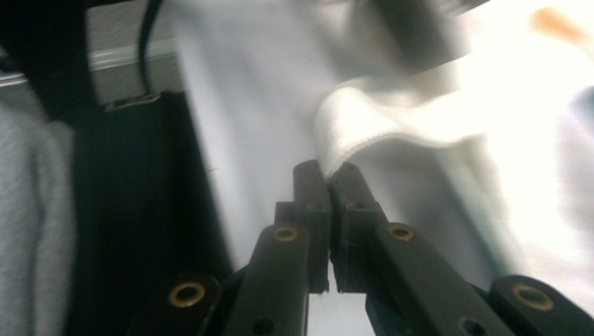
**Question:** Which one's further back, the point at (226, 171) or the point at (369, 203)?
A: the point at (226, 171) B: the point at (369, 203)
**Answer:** A

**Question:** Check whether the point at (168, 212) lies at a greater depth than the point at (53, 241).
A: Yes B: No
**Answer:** A

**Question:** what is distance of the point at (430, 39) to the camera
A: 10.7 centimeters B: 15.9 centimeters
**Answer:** B

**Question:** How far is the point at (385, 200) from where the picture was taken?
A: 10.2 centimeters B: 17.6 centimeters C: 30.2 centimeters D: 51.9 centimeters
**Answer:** B

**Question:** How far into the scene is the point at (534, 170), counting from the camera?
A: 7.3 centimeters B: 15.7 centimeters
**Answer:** B

